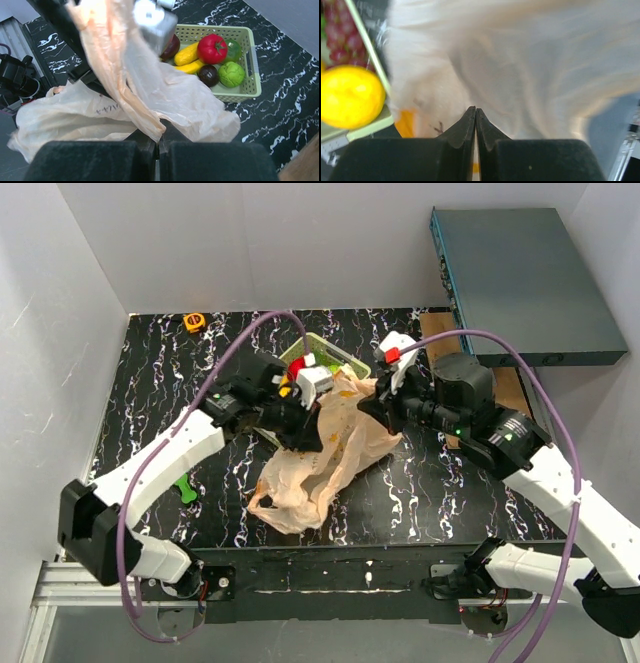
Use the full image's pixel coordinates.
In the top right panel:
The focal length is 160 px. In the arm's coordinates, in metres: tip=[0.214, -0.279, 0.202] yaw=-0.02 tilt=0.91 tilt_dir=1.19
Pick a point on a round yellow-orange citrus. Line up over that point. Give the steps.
Round yellow-orange citrus: pixel (349, 96)
Where the gripper would land: (437, 97)
Error right in the picture ≈ -0.115 m
Error up in the picture ≈ 0.011 m
Picture right, in the arm's axes = (cos(yaw), sin(yaw)) = (cos(-0.02), sin(-0.02)) = (1.000, -0.020)
Picture up, in the arm's axes = (-sin(yaw), cos(yaw)) = (0.020, 1.000)
Move = error right * picture right + error up * picture up = -0.115 * (1.000, -0.020) + 0.011 * (0.020, 1.000) = (-0.115, 0.013) m
Target = tip + move = (0.214, -0.279) + (-0.115, 0.013) = (0.099, -0.266) m
Distance to move = sqrt((-0.115)^2 + 0.013^2) = 0.116 m
Already lined up (within 0.02 m)? 0.116 >= 0.02, so no
